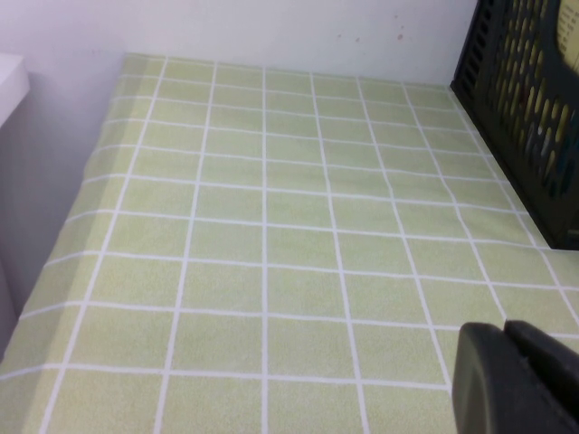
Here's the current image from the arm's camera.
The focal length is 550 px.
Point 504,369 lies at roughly 9.2 centimetres from the camera.
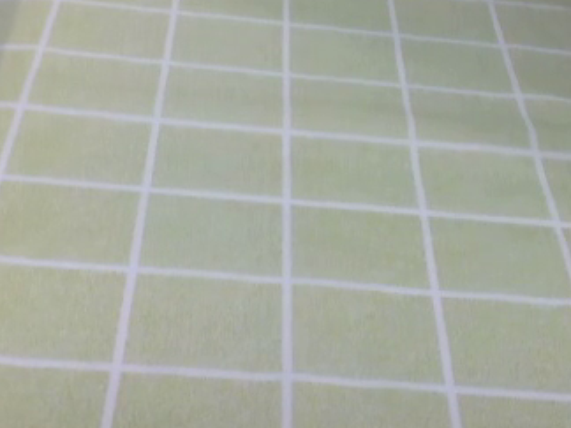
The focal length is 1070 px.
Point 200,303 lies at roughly 33.0 centimetres from the camera.
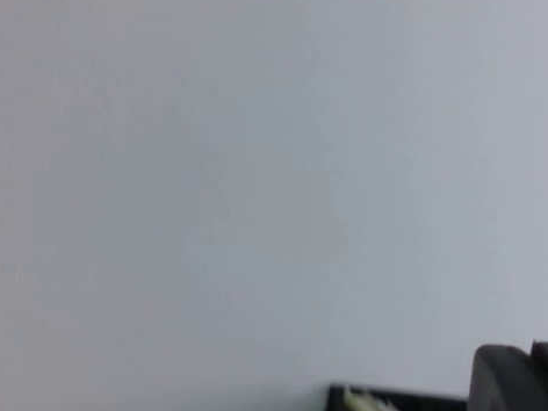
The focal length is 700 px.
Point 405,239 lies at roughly 62.8 centimetres from the camera.
